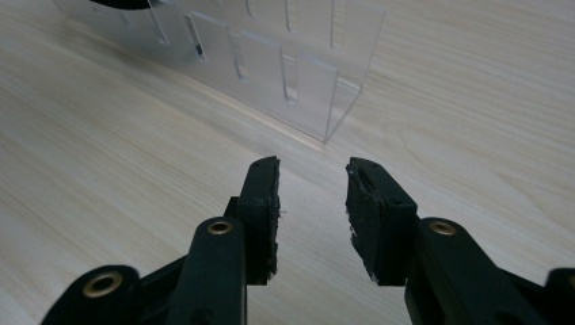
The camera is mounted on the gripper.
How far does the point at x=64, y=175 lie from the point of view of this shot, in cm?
19.4
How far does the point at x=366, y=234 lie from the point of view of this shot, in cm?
8.4
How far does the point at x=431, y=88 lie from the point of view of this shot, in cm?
23.9
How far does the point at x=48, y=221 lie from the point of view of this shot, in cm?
17.8
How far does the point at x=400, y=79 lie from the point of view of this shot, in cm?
24.5
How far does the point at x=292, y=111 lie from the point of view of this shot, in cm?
20.0
